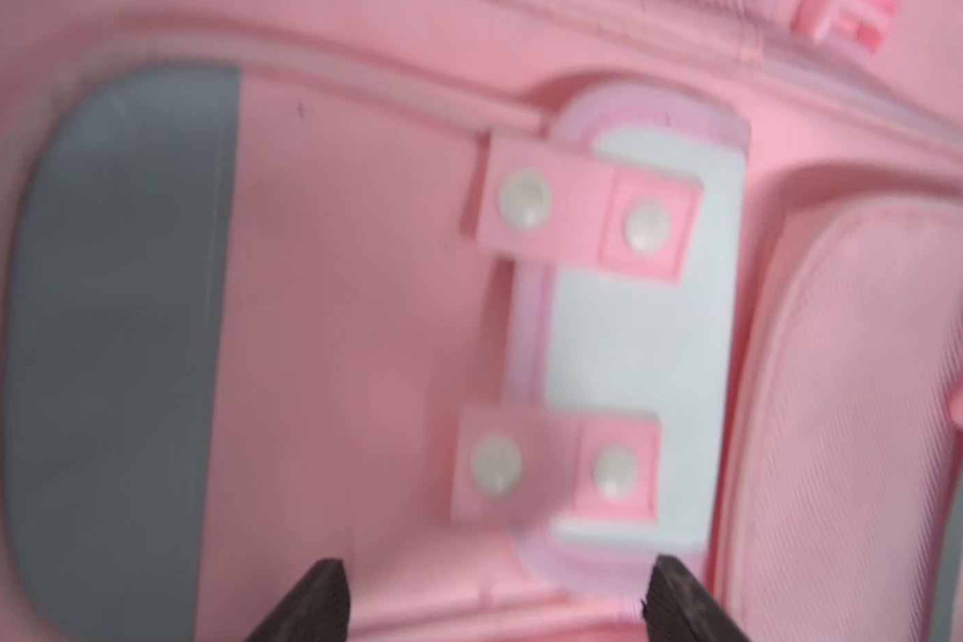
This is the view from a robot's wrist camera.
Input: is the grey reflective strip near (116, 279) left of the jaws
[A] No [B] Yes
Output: B
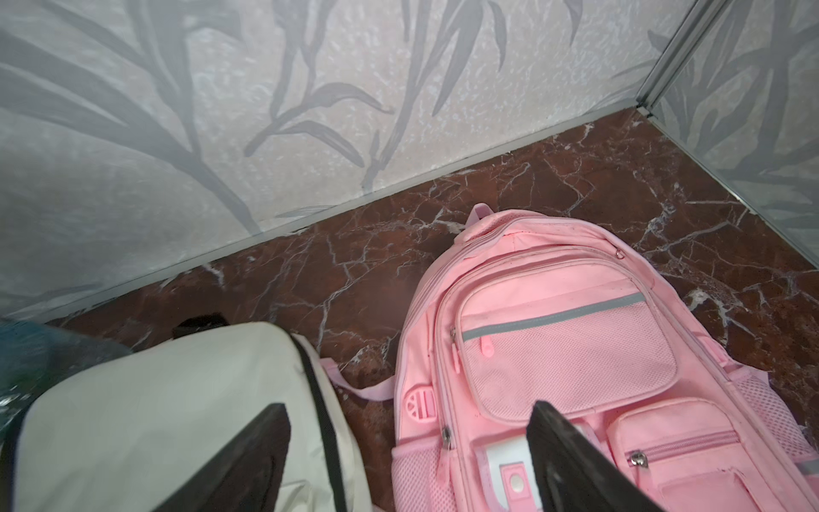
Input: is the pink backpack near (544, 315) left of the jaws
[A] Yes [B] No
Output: B
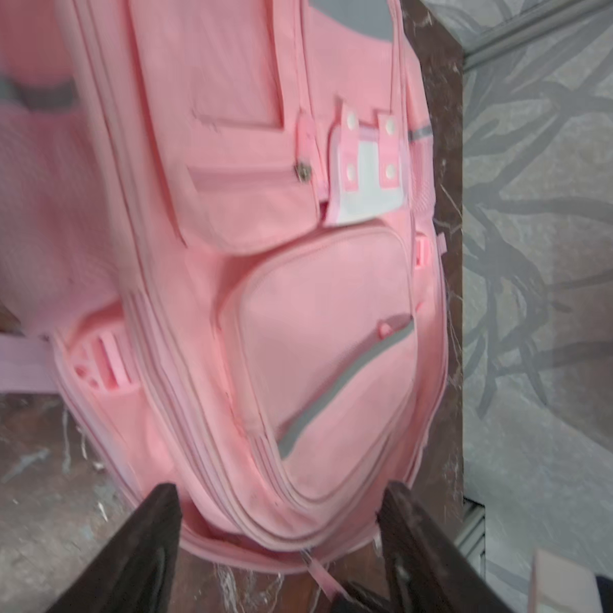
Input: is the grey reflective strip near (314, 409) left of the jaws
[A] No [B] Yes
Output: A
